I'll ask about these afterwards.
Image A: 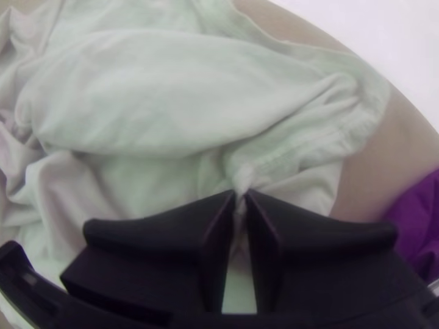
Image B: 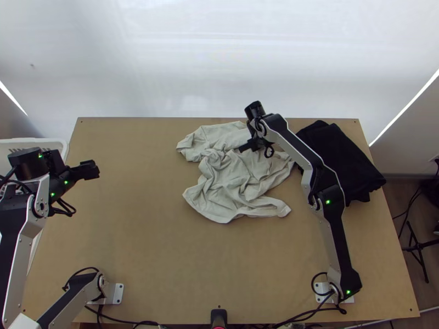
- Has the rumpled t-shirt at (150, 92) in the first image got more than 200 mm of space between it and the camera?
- Nope
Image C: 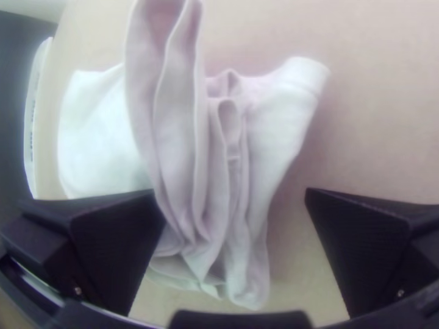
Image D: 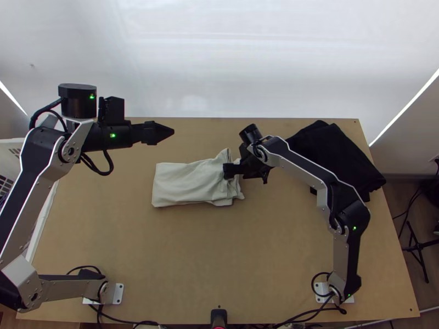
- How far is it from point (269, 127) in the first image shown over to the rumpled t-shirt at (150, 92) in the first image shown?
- 69 mm
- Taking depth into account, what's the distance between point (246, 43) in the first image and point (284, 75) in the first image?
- 34 mm
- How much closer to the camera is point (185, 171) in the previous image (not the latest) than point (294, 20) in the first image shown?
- 58 mm
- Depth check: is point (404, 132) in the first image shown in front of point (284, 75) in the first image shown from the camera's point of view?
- Nope
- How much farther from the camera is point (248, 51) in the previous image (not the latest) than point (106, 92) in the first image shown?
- 29 mm
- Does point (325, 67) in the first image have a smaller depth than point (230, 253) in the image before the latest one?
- Nope
